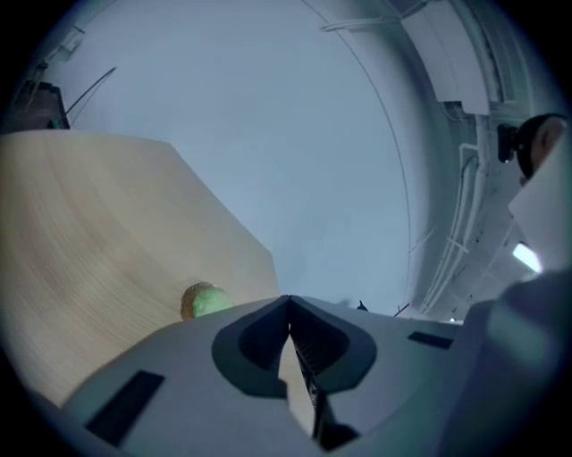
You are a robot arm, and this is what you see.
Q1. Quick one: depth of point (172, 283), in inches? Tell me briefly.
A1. The depth of point (172, 283) is 9.2 in.

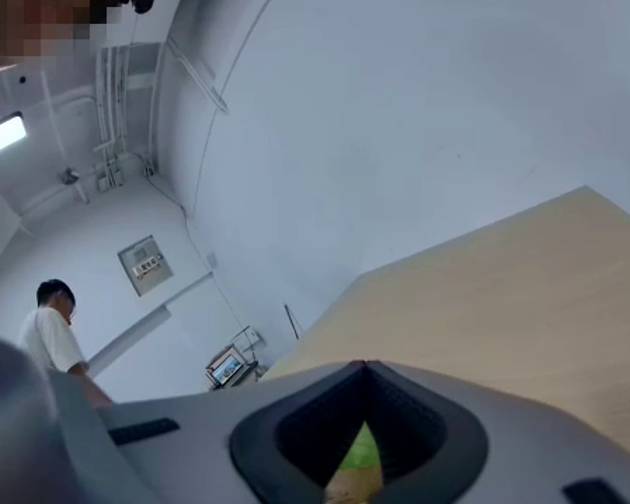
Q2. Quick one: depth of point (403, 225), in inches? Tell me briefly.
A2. The depth of point (403, 225) is 29.9 in.

